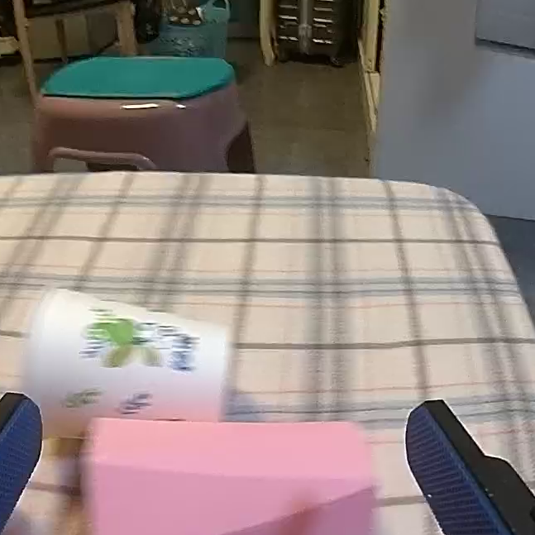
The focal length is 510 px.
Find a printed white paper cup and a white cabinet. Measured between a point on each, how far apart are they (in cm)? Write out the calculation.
Printed white paper cup: at (128, 369), depth ≈ 19.1 cm
White cabinet: at (514, 37), depth ≈ 97.1 cm
Offset across the image ≈ 90.9 cm
Depth offset = 97.1 - 19.1 = 78.0 cm
Total distance = √(offset across the image² + depth offset²) = √(90.9² + 78.0²) = 119.8 cm
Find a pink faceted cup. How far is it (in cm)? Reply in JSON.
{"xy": [235, 499], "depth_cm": 14.8}
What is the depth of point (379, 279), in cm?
30.6
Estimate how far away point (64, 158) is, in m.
0.74
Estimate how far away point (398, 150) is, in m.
1.16
